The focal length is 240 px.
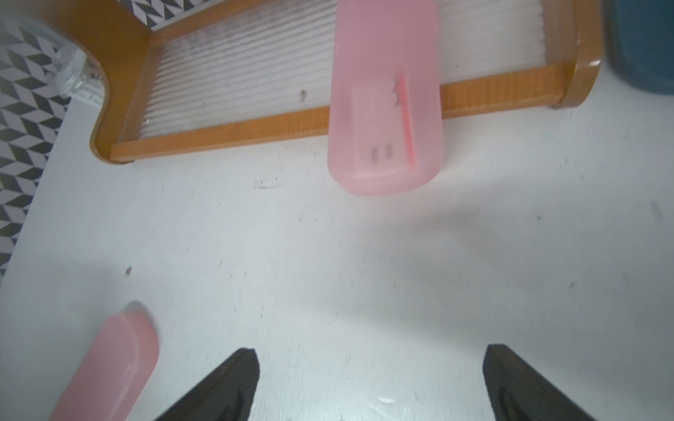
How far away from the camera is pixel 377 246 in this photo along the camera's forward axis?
0.561ft

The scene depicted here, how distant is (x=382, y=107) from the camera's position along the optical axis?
0.480 feet

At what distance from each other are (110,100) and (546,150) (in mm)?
452

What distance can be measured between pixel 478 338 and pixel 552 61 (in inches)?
6.51

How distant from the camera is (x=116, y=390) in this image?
225mm

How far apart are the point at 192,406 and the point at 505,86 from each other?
0.199m

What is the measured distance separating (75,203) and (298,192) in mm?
355

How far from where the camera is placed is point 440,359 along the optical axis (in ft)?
0.461

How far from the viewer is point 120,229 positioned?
11.50 inches

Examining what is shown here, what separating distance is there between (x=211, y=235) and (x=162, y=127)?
159 millimetres

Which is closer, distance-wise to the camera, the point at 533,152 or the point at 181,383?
the point at 533,152

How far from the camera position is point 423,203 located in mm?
164

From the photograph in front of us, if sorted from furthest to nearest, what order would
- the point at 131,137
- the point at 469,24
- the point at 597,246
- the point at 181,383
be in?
1. the point at 131,137
2. the point at 181,383
3. the point at 469,24
4. the point at 597,246

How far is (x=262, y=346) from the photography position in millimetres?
187

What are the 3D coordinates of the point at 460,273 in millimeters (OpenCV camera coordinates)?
(78, 37, 147)

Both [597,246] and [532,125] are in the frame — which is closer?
[597,246]

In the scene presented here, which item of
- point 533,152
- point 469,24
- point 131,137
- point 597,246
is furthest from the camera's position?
point 131,137

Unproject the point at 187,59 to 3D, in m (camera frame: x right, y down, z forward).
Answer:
(-0.184, -0.174, 0.305)

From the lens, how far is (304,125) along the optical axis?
192 mm

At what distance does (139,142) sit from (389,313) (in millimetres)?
317

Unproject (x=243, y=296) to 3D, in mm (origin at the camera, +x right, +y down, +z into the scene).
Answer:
(-79, 69, 205)

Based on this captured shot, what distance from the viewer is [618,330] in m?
0.114

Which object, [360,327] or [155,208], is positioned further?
[155,208]
